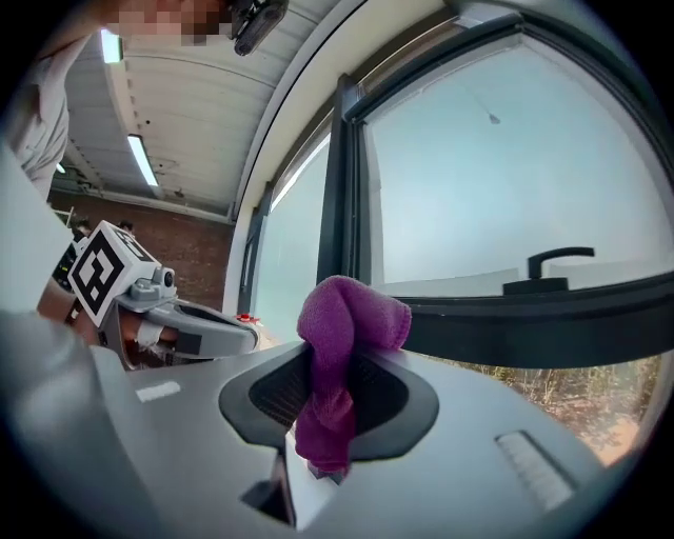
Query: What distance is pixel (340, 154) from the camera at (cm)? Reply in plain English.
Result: The estimated depth of pixel (340, 154) from the camera is 53.8 cm.
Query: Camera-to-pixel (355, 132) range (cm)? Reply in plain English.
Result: The camera is separated from pixel (355, 132) by 55.9 cm.
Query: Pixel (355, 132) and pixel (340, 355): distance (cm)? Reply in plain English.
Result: The 3D distance between pixel (355, 132) and pixel (340, 355) comes to 78.6 cm.
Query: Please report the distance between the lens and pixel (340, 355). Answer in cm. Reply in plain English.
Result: The distance from the camera to pixel (340, 355) is 8.4 cm.
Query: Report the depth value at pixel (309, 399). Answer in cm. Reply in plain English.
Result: The distance between the lens and pixel (309, 399) is 8.8 cm.
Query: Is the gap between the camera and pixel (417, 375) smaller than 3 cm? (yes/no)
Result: No.
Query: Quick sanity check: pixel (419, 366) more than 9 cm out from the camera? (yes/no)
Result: No.
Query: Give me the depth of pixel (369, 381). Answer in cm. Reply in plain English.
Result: Looking through the camera, pixel (369, 381) is about 7.3 cm away.
